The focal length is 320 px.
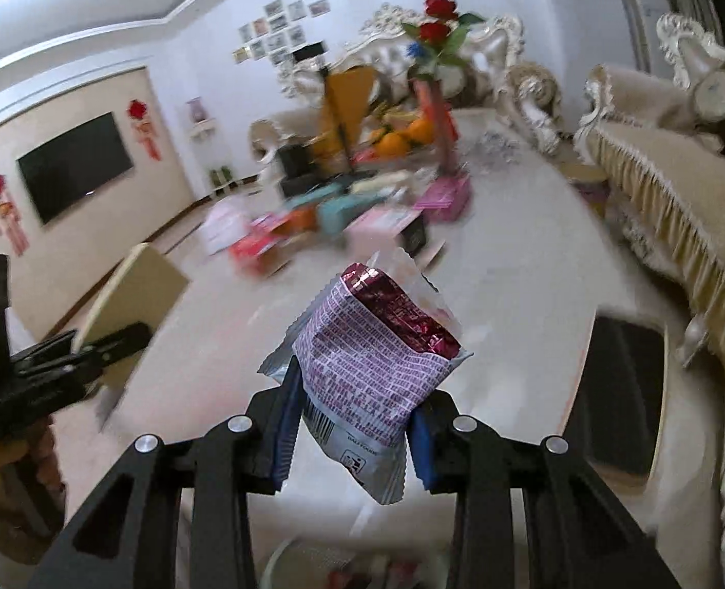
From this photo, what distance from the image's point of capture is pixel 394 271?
0.103 meters

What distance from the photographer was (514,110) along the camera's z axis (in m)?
1.119

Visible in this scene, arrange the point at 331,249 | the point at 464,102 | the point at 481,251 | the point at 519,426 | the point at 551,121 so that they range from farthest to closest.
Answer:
1. the point at 464,102
2. the point at 551,121
3. the point at 331,249
4. the point at 481,251
5. the point at 519,426

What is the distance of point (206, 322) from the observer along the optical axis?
0.378 meters

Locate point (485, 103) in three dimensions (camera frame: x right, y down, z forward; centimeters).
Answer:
(73.6, -111.1, 149.6)

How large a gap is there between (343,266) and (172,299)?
0.241m

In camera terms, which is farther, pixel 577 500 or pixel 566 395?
pixel 566 395

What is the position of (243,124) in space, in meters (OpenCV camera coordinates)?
(-1.327, -1.897, 2.967)

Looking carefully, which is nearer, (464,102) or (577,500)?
(577,500)

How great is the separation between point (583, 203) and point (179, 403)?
23.24 inches

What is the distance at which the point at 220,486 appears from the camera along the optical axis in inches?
2.05

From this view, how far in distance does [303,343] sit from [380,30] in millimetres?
2394

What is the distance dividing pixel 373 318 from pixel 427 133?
67.6 centimetres

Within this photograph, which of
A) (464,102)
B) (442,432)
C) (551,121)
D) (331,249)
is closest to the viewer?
(442,432)

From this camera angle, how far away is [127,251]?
2597mm

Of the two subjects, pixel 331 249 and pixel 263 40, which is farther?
pixel 263 40

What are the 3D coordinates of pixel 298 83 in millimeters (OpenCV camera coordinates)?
(-449, -1509, 1860)

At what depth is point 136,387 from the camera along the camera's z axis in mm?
300

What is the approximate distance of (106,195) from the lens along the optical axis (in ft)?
7.387

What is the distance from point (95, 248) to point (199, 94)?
6.779ft

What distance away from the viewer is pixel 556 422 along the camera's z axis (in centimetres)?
16.8

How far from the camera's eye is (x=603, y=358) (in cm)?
17.6

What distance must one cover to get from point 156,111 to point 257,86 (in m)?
1.294
